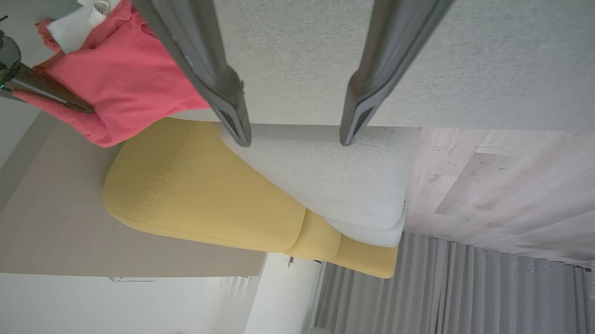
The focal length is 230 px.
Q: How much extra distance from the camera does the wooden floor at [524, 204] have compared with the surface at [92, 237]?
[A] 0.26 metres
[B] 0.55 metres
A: [B]
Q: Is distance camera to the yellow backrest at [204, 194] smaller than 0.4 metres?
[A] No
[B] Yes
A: [A]
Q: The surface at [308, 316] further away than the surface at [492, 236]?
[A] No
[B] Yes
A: [B]
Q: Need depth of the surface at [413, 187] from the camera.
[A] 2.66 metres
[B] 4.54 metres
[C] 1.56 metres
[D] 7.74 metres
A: [C]
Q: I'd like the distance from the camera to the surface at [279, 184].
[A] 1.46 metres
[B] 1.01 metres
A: [B]
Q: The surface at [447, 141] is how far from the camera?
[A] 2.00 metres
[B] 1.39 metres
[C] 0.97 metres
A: [C]
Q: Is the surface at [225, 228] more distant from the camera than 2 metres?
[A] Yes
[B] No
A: [B]
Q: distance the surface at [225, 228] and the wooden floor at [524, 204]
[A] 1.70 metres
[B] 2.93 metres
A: [A]
